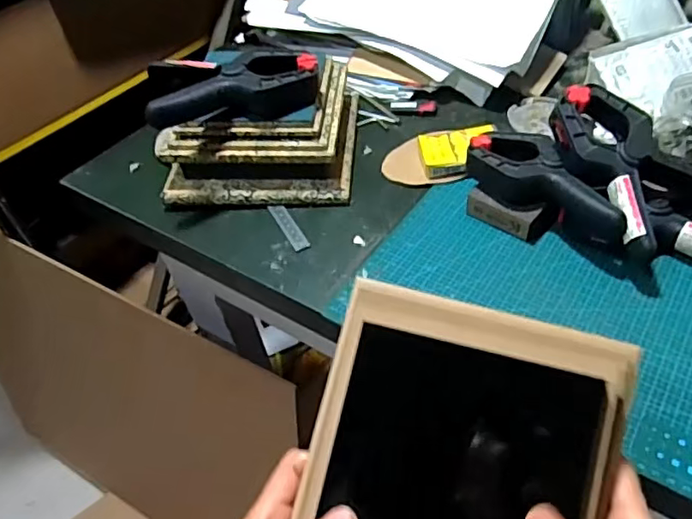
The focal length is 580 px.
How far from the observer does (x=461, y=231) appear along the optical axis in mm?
545

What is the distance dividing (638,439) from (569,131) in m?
0.255

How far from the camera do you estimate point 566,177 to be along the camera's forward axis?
49.1 centimetres

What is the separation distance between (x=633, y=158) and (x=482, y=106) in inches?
10.23

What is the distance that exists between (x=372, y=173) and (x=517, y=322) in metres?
0.332

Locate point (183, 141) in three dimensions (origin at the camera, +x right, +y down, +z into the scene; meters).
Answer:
(-0.156, -0.115, 0.583)

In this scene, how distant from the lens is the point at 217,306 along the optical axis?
0.715 m

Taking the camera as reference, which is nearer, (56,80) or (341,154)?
(341,154)

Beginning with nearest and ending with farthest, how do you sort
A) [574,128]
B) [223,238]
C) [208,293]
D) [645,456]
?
1. [645,456]
2. [574,128]
3. [223,238]
4. [208,293]

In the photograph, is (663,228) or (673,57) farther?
(673,57)

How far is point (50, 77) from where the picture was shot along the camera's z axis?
86.2 cm

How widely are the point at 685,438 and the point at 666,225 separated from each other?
19.3 cm

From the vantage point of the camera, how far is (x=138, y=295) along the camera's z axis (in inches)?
46.99

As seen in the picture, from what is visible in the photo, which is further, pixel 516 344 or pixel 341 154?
pixel 341 154

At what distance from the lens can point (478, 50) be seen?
678 millimetres

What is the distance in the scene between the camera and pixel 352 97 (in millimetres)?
705

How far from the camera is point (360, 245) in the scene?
553 millimetres

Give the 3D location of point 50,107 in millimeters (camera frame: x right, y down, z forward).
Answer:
(-421, -218, 876)

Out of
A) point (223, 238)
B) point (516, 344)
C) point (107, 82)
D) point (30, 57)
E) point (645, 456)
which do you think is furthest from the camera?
point (107, 82)

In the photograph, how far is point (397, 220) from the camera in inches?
22.63

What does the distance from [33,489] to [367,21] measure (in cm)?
113.3

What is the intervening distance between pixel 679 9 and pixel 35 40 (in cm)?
83.4

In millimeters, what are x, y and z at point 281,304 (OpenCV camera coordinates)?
(-58, 42, 544)
